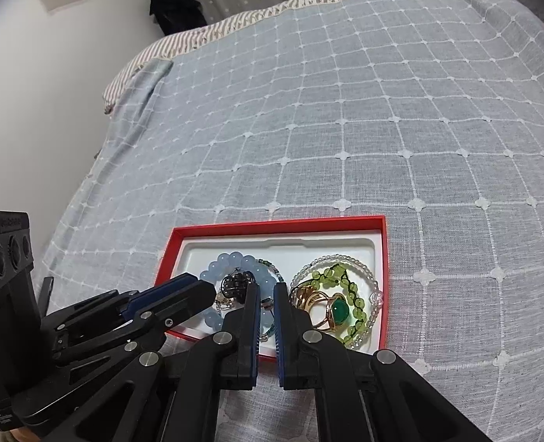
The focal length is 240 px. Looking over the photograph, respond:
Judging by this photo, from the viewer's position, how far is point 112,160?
601mm

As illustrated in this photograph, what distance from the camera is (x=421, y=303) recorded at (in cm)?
14.5

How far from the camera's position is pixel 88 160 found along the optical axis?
1.226m

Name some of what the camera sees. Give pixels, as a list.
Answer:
- green-stone ring [339, 310]

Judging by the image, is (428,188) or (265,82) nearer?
(428,188)

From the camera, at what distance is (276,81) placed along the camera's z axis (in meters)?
0.464

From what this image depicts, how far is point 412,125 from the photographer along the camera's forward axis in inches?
9.78

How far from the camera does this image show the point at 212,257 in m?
0.200

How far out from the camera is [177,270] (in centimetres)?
20.3

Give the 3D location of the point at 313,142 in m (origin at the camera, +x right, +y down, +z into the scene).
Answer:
(0.053, -0.101, 0.293)

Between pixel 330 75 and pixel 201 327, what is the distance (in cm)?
47.3

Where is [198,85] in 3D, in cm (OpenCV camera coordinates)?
(-23.3, -43.7, 65.3)

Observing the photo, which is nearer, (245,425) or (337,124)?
(245,425)

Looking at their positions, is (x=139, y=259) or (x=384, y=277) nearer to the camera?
(x=384, y=277)

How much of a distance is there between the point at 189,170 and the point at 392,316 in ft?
1.156

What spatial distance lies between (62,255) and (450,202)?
2.565 feet

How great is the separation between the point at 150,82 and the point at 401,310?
0.974 meters

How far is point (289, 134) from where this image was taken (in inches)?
12.62
